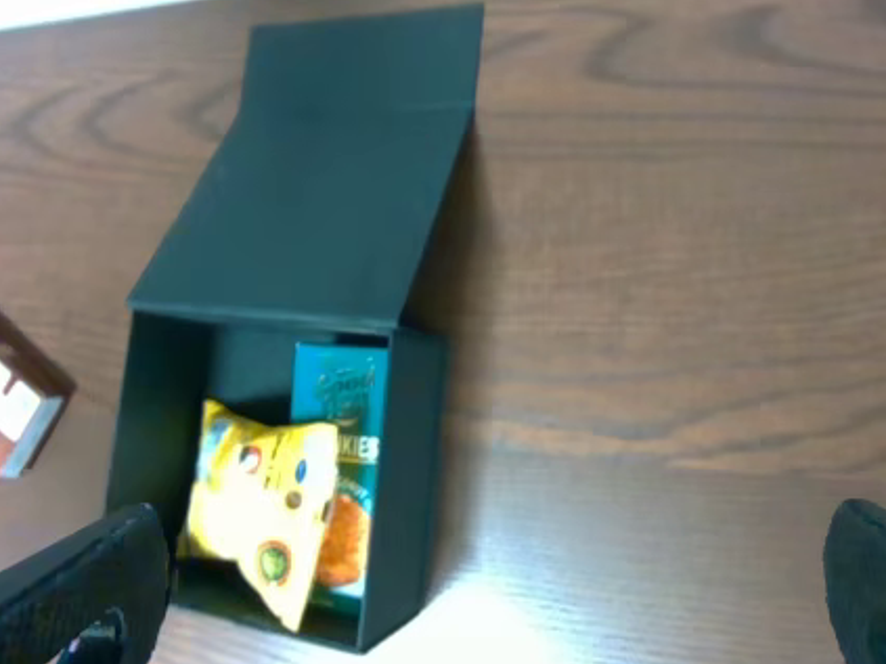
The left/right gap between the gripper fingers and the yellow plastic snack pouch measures 13 cm to the left.
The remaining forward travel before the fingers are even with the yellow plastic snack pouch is 26 cm.
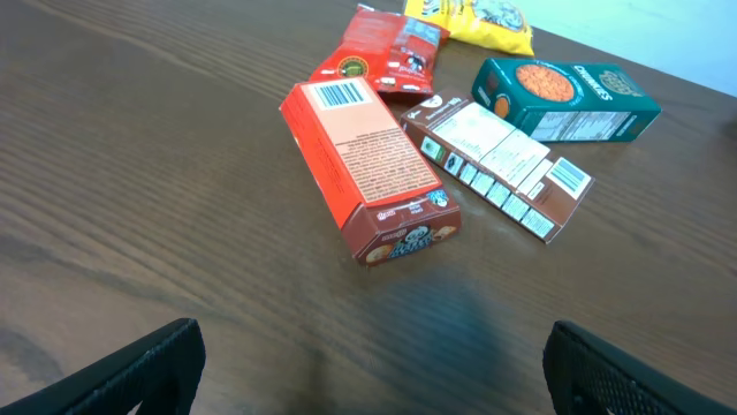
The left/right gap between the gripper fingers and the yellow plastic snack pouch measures 13 cm to the right.
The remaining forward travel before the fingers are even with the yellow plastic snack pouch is 41 cm.
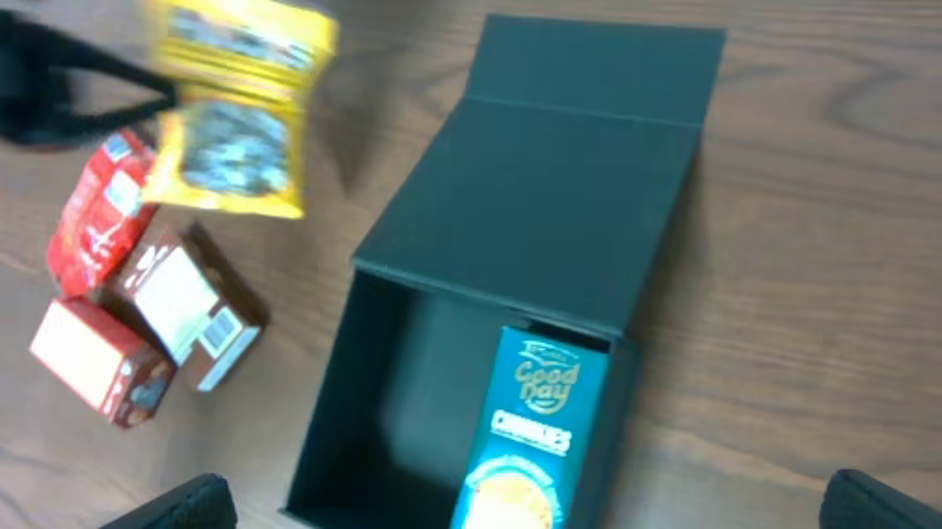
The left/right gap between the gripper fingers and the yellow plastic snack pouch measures 19 cm to the left.
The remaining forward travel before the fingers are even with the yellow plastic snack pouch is 37 cm.
